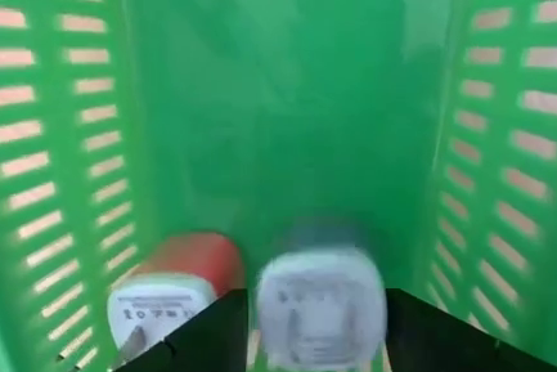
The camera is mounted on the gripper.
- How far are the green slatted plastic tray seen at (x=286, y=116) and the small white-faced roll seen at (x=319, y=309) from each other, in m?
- 0.057 meters
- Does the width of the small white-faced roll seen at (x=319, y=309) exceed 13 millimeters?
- Yes
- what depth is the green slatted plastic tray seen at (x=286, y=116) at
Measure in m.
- 0.123 meters
